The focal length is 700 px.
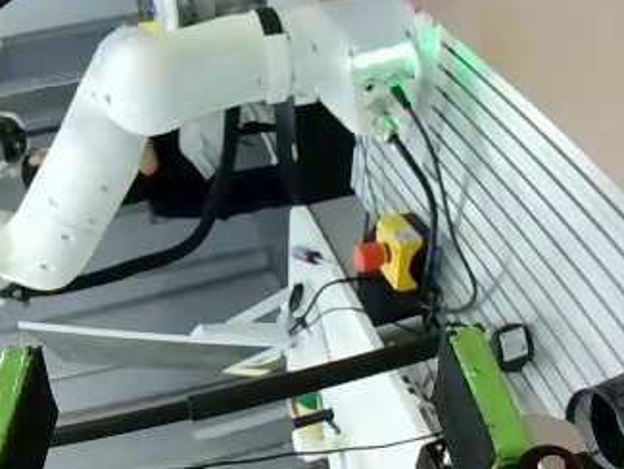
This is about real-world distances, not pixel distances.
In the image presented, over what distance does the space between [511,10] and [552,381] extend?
44.6cm

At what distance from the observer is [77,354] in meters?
0.89

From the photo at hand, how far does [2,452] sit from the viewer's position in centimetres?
10.4

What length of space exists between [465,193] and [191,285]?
327.8cm

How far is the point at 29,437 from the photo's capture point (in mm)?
119

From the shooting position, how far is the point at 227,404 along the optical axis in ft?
1.96

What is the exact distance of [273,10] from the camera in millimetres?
825

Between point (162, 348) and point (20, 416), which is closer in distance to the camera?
point (20, 416)

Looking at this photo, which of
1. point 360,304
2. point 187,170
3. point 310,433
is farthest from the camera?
point 187,170

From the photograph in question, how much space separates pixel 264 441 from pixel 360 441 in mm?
2075

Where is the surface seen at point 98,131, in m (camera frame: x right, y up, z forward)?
(-0.244, 0.117, 0.771)

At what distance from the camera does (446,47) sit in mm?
790

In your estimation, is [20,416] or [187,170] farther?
[187,170]

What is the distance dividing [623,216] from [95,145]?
56.8cm

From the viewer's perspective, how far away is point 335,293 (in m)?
1.04

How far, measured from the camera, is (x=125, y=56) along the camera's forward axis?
73.2 centimetres

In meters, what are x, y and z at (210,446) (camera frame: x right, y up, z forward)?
(-0.431, -0.953, 3.011)

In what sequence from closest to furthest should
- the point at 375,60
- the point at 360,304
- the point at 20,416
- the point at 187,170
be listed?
the point at 20,416, the point at 375,60, the point at 360,304, the point at 187,170

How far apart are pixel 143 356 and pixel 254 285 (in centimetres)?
314.2

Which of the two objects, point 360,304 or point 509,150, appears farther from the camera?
point 360,304

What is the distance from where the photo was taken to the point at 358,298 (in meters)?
0.99

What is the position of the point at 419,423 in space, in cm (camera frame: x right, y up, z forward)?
(14.3, -24.4, 88.1)

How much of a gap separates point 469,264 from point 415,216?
0.14 m
